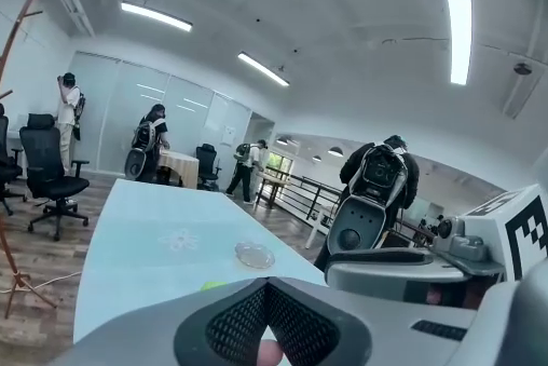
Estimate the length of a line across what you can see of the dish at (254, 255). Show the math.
Actual span ≈ 15.4 cm
Opposite edges: (235, 251), (274, 260)
Span in pixels = √((274 - 235)² + (260 - 251)²) = 40 px
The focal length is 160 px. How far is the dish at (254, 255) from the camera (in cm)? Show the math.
Depth = focal length × actual span / span in pixels = 160 × 15.4 / 40 = 61.6 cm
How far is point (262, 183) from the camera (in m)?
4.328
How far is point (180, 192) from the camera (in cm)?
101.7
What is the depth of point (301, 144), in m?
5.218
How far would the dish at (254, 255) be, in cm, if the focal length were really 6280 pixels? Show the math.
Depth = focal length × actual span / span in pixels = 6280 × 15.4 / 40 = 2417.8 cm
